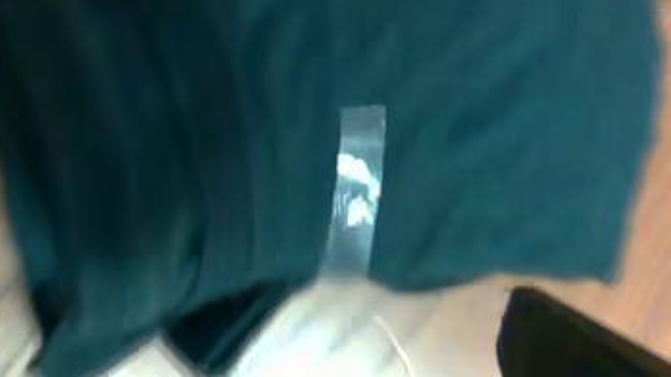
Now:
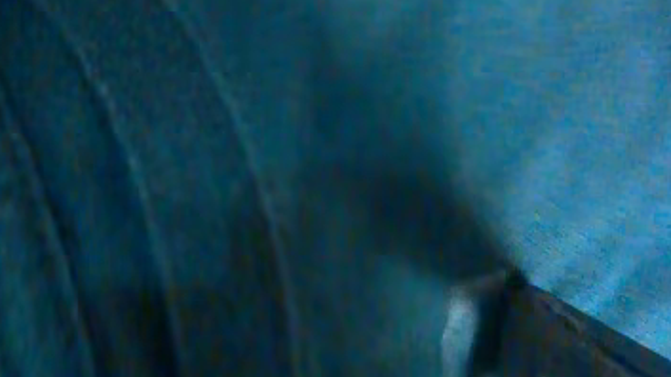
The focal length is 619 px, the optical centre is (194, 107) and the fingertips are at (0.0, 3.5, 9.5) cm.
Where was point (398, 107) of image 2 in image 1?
[303, 16]
